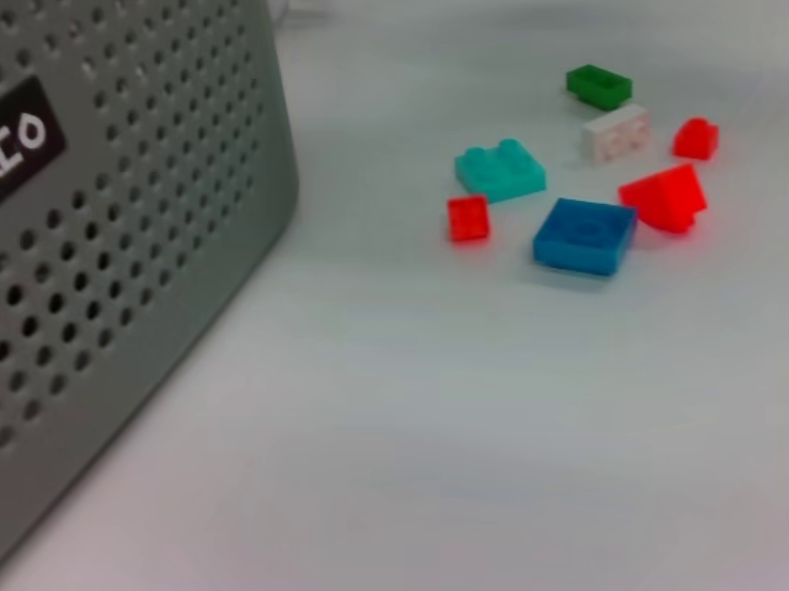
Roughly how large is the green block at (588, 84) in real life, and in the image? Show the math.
Physical span ≈ 3.3 cm
Edges: (566, 76), (628, 98)
Span in pixels = √((628 − 566)² + (98 − 76)²) = 66 px
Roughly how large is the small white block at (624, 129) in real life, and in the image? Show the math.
Physical span ≈ 3.2 cm
Edges: (583, 148), (648, 120)
Span in pixels = √((648 − 583)² + (148 − 120)²) = 71 px
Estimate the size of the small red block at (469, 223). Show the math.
Physical span ≈ 1.7 cm
Edges: (466, 196), (471, 240)
Span in pixels = √((471 − 466)² + (240 − 196)²) = 44 px
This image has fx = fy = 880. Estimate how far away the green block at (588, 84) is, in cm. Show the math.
Depth = focal length × physical span ÷ span in pixels = 880 × 3.3 ÷ 66 = 44.0 cm
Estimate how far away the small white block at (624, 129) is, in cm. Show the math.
Depth = focal length × physical span ÷ span in pixels = 880 × 3.2 ÷ 71 = 39.7 cm
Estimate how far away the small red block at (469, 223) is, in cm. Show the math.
Depth = focal length × physical span ÷ span in pixels = 880 × 1.7 ÷ 44 = 34.0 cm
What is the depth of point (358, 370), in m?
0.298
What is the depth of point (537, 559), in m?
0.230
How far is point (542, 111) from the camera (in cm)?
44.4
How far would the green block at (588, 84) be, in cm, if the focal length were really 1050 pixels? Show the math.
Depth = focal length × physical span ÷ span in pixels = 1050 × 3.3 ÷ 66 = 52.5 cm
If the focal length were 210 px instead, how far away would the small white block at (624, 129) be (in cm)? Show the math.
Depth = focal length × physical span ÷ span in pixels = 210 × 3.2 ÷ 71 = 9.5 cm
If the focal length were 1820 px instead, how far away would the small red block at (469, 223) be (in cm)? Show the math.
Depth = focal length × physical span ÷ span in pixels = 1820 × 1.7 ÷ 44 = 70.3 cm
